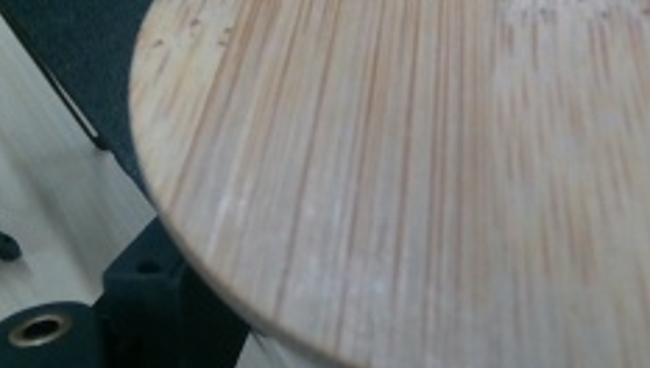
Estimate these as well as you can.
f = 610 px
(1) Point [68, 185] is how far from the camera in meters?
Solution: 0.415
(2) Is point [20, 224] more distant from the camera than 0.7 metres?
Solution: no
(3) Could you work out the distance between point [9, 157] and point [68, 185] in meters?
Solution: 0.049
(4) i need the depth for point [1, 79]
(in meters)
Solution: 0.467
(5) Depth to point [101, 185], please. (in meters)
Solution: 0.413
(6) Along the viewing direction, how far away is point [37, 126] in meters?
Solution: 0.442
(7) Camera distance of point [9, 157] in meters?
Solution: 0.431
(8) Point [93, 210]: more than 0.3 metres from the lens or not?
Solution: yes
